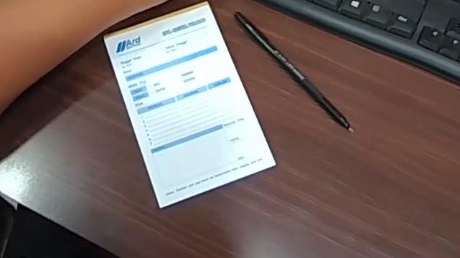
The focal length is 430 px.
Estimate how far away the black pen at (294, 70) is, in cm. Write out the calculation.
Opposite edges: (235, 12), (352, 131)
Real span parallel to the image plane ≈ 15.5 cm
Span in pixels = √((352 - 235)² + (131 - 12)²) = 167 px
Depth = focal length × real span / span in pixels = 430 × 15.5 / 167 = 39.9 cm
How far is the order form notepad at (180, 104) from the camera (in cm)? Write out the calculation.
Opposite edges: (155, 17), (218, 186)
Real span parallel to the image plane ≈ 16.4 cm
Span in pixels = √((218 - 155)² + (186 - 17)²) = 180 px
Depth = focal length × real span / span in pixels = 430 × 16.4 / 180 = 39.2 cm
